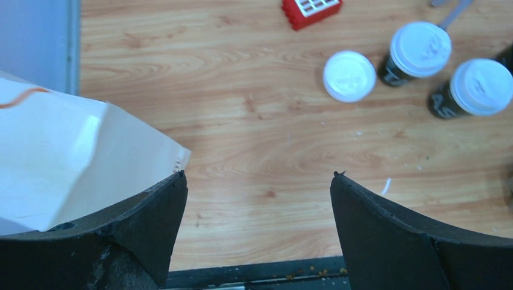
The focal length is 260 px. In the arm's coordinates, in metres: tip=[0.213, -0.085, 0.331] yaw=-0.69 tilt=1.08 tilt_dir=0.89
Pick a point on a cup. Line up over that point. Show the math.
Cup: at (474, 93)
Where the gripper would land: (261, 190)
Offset right in the picture ≈ 0.317 m
Offset up in the picture ≈ 0.144 m
Picture right, in the arm's axes = (cos(yaw), sin(yaw)) = (cos(-0.69), sin(-0.69)) = (0.771, -0.637)
Picture up, in the arm's axes = (-sin(yaw), cos(yaw)) = (0.637, 0.771)
Move = offset right × picture right + offset up × picture up = 0.317 × (0.771, -0.637) + 0.144 × (0.637, 0.771) = (0.336, -0.091) m
Target = tip + move = (0.213, -0.085) + (0.336, -0.091) = (0.549, -0.176) m
Distance to move = √(0.336² + (-0.091)²) = 0.348 m
Already lined up (within 0.02 m)? 0.348 ≥ 0.02, so no
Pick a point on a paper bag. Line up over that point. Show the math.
Paper bag: at (84, 155)
Where the gripper would land: (261, 190)
Offset right in the picture ≈ -0.136 m
Offset up in the picture ≈ 0.019 m
Picture right, in the arm's axes = (cos(yaw), sin(yaw)) = (cos(-0.69), sin(-0.69)) = (0.771, -0.637)
Picture up, in the arm's axes = (-sin(yaw), cos(yaw)) = (0.637, 0.771)
Move = offset right × picture right + offset up × picture up = -0.136 × (0.771, -0.637) + 0.019 × (0.637, 0.771) = (-0.093, 0.101) m
Target = tip + move = (0.213, -0.085) + (-0.093, 0.101) = (0.120, 0.016) m
Distance to move = √((-0.093)² + 0.101²) = 0.137 m
Already lined up (within 0.02 m)? 0.137 ≥ 0.02, so no
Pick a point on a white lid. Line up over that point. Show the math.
White lid: at (349, 72)
Where the gripper would land: (261, 190)
Offset right in the picture ≈ 0.160 m
Offset up in the picture ≈ 0.214 m
Picture right, in the arm's axes = (cos(yaw), sin(yaw)) = (cos(-0.69), sin(-0.69)) = (0.771, -0.637)
Picture up, in the arm's axes = (-sin(yaw), cos(yaw)) = (0.637, 0.771)
Move = offset right × picture right + offset up × picture up = 0.160 × (0.771, -0.637) + 0.214 × (0.637, 0.771) = (0.260, 0.063) m
Target = tip + move = (0.213, -0.085) + (0.260, 0.063) = (0.473, -0.022) m
Distance to move = √(0.260² + 0.063²) = 0.268 m
Already lined up (within 0.02 m)? 0.268 ≥ 0.02, so no
